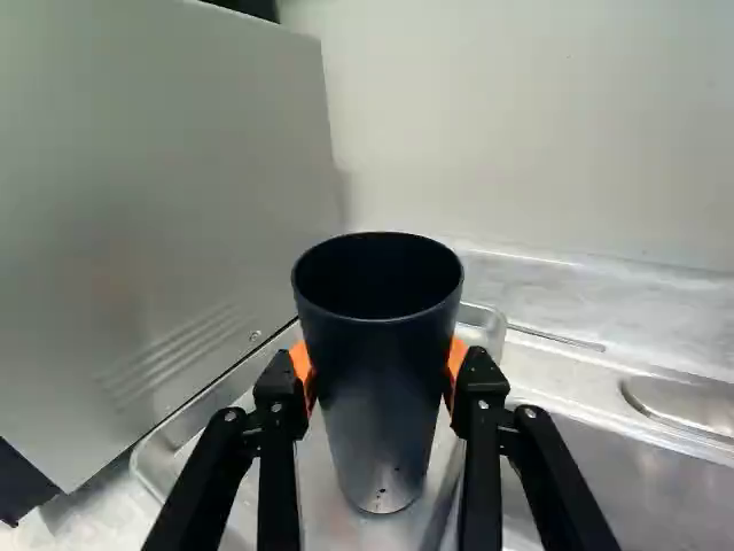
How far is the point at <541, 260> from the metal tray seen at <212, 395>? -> 38.3 cm
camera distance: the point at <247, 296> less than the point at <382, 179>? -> yes
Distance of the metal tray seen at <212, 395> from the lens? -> 25.8 cm
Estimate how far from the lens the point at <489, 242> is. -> 35.7 cm
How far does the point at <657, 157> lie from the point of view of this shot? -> 25.1 cm
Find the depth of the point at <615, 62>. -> 23.9 cm
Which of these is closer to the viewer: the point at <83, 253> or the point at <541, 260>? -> the point at <83, 253>
